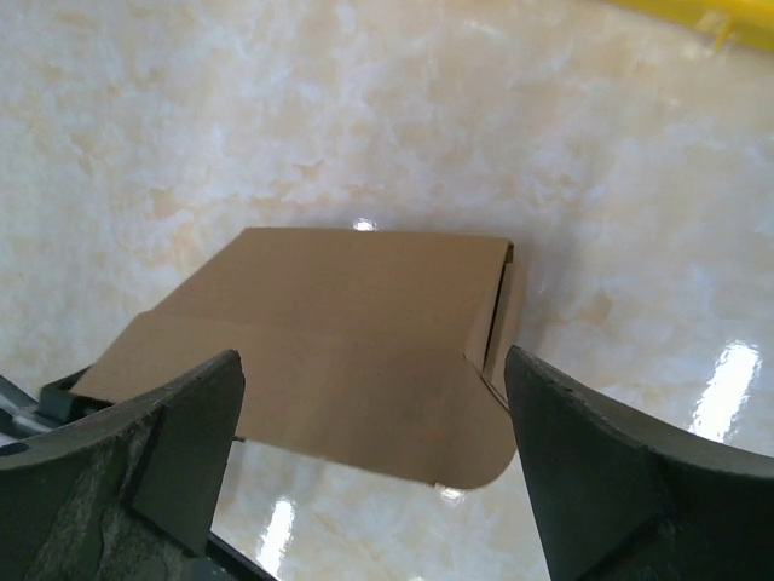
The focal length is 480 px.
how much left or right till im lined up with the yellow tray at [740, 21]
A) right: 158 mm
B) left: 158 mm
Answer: A) right: 158 mm
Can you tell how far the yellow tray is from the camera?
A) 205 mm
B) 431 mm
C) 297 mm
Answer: A) 205 mm
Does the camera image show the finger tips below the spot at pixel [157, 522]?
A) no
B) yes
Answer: A) no
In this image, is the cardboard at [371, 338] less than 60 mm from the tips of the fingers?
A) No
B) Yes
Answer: B) Yes
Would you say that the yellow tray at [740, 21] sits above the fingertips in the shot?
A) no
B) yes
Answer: B) yes
